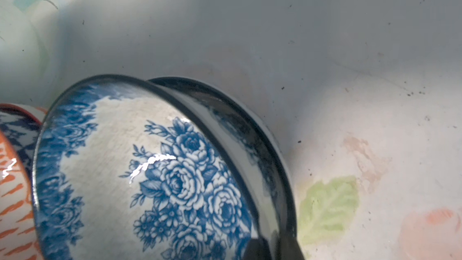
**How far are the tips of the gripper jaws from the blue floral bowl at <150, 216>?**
roughly 3.0 inches

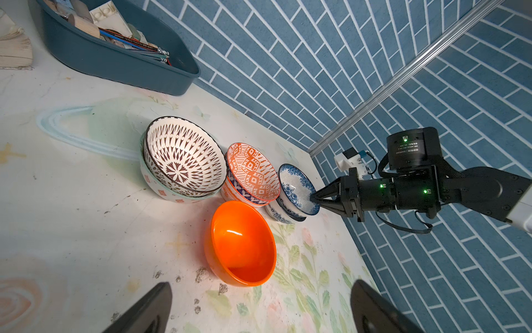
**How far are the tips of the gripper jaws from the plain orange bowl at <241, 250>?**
roughly 8.1 inches

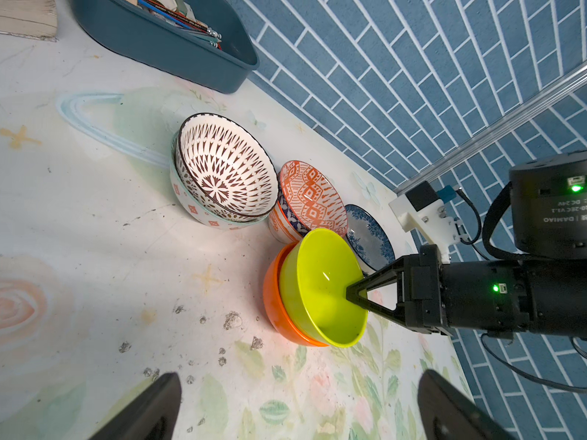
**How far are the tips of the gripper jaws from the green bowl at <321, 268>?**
roughly 7.7 inches

